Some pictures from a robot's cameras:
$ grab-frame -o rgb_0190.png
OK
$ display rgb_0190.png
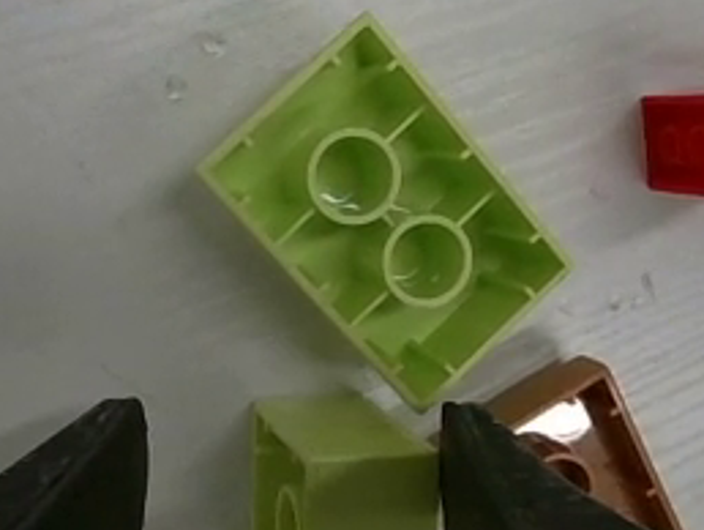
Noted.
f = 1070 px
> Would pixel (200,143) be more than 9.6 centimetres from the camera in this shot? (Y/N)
Y
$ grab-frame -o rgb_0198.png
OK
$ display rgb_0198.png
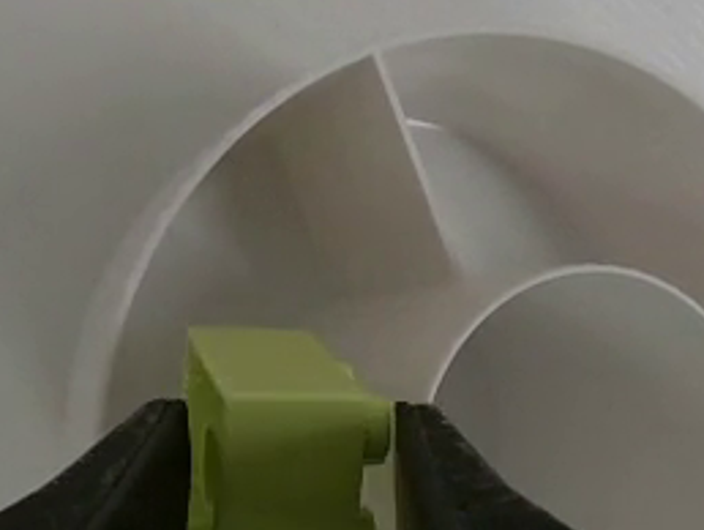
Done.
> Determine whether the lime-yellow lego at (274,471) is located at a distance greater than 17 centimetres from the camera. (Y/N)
N
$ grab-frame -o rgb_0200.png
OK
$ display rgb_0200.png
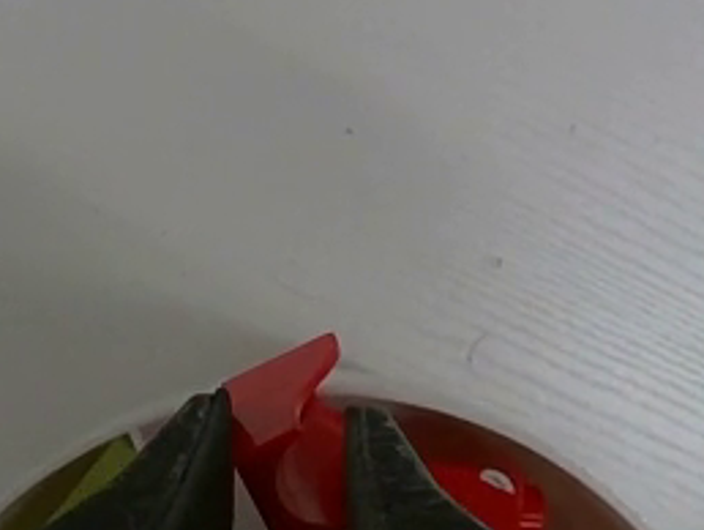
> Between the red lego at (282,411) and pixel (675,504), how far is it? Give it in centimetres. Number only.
14.1
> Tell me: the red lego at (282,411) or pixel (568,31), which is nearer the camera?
red lego at (282,411)
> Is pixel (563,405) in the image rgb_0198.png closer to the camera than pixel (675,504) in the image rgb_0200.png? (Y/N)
Y
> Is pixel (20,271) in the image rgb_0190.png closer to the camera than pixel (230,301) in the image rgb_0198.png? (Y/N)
Y
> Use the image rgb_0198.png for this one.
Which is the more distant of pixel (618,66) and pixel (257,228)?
pixel (257,228)
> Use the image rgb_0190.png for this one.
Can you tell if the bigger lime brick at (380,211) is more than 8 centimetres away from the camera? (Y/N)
Y
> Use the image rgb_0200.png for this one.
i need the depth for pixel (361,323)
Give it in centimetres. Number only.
26.0
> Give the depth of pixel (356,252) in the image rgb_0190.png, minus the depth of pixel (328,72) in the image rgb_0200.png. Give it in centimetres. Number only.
-11.1
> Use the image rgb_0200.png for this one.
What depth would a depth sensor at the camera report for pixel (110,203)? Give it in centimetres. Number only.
25.8
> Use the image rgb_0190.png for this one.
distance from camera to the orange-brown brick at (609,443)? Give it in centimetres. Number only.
17.6
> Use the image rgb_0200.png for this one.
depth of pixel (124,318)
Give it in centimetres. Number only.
25.7
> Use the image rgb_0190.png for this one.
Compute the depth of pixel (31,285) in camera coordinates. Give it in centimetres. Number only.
15.7
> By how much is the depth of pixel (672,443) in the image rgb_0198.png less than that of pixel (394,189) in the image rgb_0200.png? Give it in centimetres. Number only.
7.4
